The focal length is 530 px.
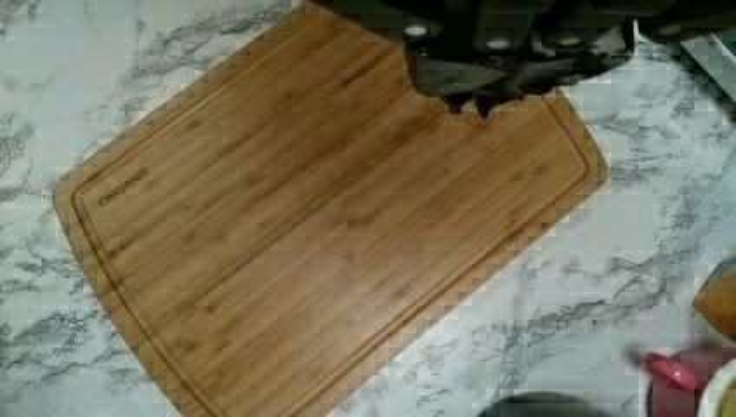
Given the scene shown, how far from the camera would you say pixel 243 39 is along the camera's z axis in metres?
0.50

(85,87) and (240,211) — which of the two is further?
(85,87)

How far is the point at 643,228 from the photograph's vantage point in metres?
0.47

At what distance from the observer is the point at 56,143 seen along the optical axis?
0.47m

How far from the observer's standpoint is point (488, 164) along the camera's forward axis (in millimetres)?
463

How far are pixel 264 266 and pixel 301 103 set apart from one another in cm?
14.6

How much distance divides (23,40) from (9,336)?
26.6 cm

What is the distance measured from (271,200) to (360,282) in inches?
4.04

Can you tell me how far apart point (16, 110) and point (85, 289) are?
0.18m

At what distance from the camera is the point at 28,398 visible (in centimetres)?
43.2

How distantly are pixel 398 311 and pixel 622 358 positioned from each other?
0.634 feet

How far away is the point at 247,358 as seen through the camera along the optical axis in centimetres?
43.5

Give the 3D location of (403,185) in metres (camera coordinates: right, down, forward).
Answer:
(0.023, -0.016, 0.460)

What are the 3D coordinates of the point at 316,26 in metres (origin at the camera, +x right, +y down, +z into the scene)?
(-0.054, -0.159, 0.486)

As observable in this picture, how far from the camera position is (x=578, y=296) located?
0.46 metres

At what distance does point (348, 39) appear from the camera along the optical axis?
1.586 ft

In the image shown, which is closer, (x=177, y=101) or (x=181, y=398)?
(x=181, y=398)

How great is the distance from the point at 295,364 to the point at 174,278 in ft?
0.40

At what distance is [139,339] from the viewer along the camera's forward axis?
17.23 inches

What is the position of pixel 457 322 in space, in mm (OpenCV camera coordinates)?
(68, 101, 452)
